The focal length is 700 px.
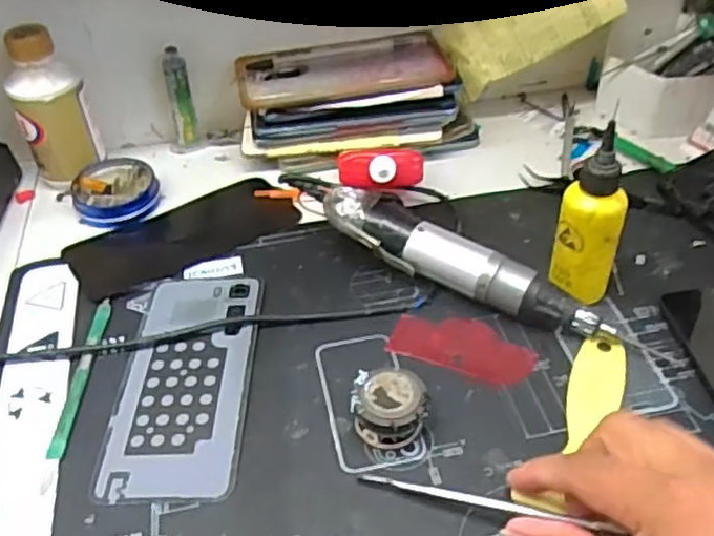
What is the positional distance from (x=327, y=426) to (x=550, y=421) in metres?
0.122

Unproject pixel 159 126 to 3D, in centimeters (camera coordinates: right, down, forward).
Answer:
(-16.6, -11.8, 59.3)

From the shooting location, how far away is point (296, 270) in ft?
1.566

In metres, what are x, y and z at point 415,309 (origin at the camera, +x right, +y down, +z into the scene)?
(0.037, 0.026, 0.445)

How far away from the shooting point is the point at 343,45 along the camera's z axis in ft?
1.891

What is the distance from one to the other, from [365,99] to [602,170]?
0.700 ft

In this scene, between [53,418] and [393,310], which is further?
[393,310]

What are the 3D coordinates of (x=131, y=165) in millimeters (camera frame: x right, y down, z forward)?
(-178, -81, 559)

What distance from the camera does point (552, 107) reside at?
61.3cm

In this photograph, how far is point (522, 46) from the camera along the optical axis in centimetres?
54.3

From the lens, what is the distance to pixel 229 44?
57.5cm

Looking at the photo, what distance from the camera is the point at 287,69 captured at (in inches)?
22.29

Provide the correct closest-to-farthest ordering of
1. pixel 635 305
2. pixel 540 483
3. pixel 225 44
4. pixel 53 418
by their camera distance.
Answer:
pixel 540 483 < pixel 53 418 < pixel 635 305 < pixel 225 44

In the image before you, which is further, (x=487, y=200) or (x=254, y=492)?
(x=487, y=200)

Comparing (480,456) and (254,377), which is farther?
(254,377)

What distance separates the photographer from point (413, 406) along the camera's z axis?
0.366 metres

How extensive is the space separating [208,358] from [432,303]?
14.2 cm

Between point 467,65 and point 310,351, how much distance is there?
0.275m

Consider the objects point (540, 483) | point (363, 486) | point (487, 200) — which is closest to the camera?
point (540, 483)

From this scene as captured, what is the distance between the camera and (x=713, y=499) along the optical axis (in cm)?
26.5

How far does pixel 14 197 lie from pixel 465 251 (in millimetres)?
354

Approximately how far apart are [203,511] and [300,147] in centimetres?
29.3

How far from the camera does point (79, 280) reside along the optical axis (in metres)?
0.473
